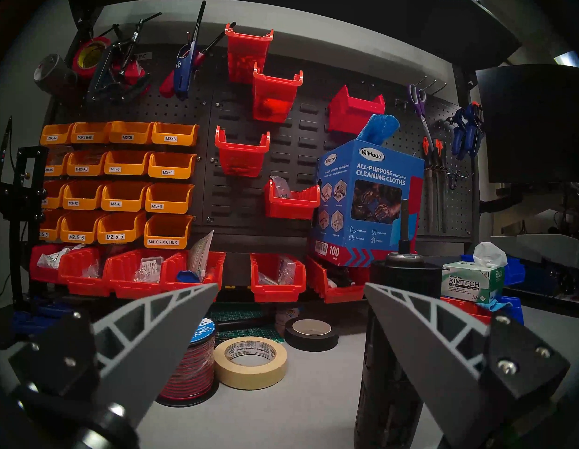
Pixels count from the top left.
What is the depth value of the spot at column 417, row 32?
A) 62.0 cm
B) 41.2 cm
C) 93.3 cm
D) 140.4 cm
A
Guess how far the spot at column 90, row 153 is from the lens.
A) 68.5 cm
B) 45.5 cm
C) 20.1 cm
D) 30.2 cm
B
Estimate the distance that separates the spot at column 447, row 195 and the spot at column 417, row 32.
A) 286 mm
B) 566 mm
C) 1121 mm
B
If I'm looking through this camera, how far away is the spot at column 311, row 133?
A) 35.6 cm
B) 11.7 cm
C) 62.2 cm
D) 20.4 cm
C
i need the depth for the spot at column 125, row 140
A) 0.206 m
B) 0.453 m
B
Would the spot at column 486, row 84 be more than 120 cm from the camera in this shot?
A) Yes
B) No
B
